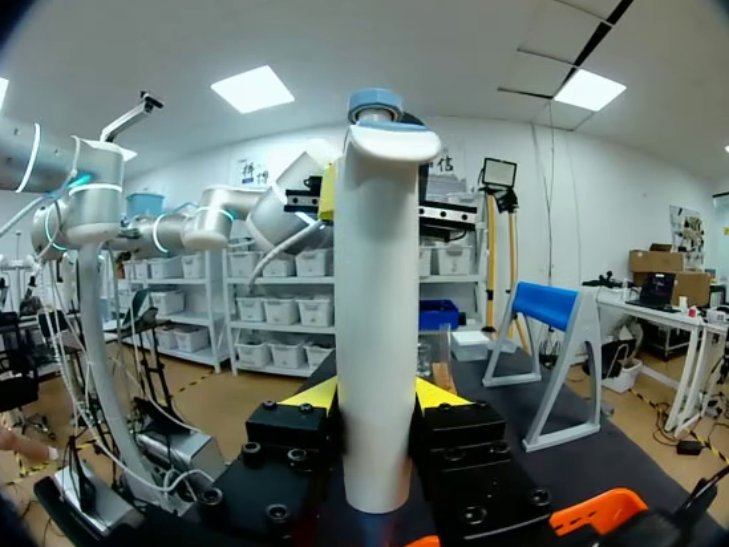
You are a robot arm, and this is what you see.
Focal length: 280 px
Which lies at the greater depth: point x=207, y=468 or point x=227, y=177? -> Depth comparison of point x=207, y=468 and point x=227, y=177: the farther is point x=227, y=177.
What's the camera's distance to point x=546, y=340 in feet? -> The z-distance from the camera to point x=546, y=340 is 7.9 ft.
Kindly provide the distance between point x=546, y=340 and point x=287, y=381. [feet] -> The direct distance between point x=546, y=340 and point x=287, y=381 works out to 8.6 ft.
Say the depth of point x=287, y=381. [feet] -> Point x=287, y=381 has a depth from the camera of 7.8 ft.
